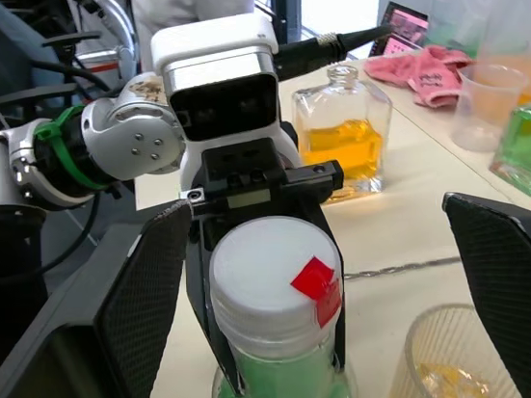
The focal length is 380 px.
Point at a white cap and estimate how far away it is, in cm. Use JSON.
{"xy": [266, 318], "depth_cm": 8.7}
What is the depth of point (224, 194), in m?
0.156
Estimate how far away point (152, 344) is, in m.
0.074
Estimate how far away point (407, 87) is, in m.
0.645
